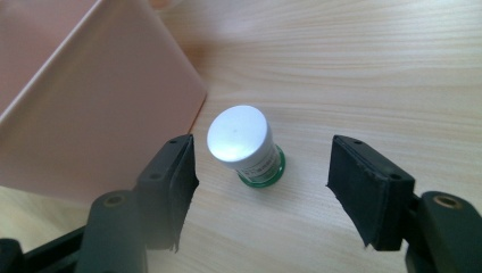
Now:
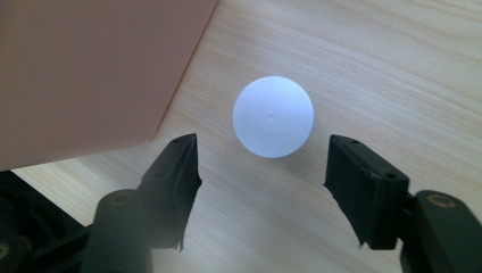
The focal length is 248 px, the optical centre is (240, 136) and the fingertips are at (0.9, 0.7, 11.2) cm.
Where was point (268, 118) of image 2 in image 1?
[233, 133]
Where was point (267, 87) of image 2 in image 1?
[232, 114]
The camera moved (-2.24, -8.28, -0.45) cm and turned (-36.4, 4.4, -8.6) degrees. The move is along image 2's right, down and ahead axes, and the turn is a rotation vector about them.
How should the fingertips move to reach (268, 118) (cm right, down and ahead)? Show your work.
Match in image 1: (233, 133)
Lens distortion: small
Without the rotation = (233, 133) rotated by (36.4, -4.4, 8.6) degrees = (224, -55)
Shift in y = -55 - 118 = -173 px
Pixels from centre = -55 - 136 = -191 px
Depth = (focal length × move down - pixels from centre × move ahead) / shift = (248 × (-8.28) - (-191) × (-0.45)) / (-173) = (-2053.44 - 85.95) / (-173) = -2139.39 / (-173) = 12.4 cm
Right of the camera = (x - centre x) × depth / focal length = (268 - 240) × 12.4 / 248 = 1.4 cm
Down from the camera = (y - centre y) × depth / focal length = (118 - 136) × 12.4 / 248 = -0.9 cm
From the fingertips = (right, down, depth) - fingertips = (1.4, -0.9, 12.4) - (0.9, 0.7, 11.2) = (0.5, -1.6, 1.2) cm
Between the fingers? no
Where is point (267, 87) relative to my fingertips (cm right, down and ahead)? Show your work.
Match in image 1: (232, 114)
Lens distortion: small
Without the rotation = (232, 114) rotated by (36.4, -4.4, 8.6) degrees = (226, -87)
Shift in y = -87 - 87 = -174 px
Pixels from centre = -87 - 136 = -223 px
Depth = (focal length × move down - pixels from centre × move ahead) / shift = (248 × (-8.28) - (-223) × (-0.45)) / (-174) = (-2053.44 - 100.35) / (-174) = -2153.79 / (-174) = 12.4 cm
Right of the camera = (x - centre x) × depth / focal length = (267 - 240) × 12.4 / 248 = 1.4 cm
Down from the camera = (y - centre y) × depth / focal length = (87 - 136) × 12.4 / 248 = -2.5 cm
From the fingertips = (right, down, depth) - fingertips = (1.4, -2.5, 12.4) - (0.9, 0.7, 11.2) = (0.5, -3.2, 1.2) cm
Between the fingers? no
